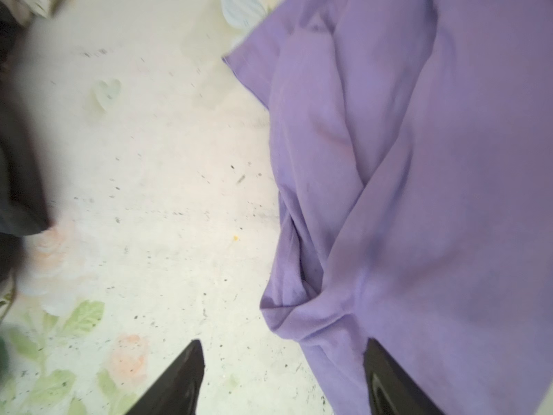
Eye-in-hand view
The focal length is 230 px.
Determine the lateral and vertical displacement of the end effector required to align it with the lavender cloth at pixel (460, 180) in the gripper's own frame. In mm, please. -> right 102 / up 47
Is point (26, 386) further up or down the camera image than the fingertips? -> down
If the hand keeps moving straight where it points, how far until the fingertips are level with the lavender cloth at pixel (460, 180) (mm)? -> 63
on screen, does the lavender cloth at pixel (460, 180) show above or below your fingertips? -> above
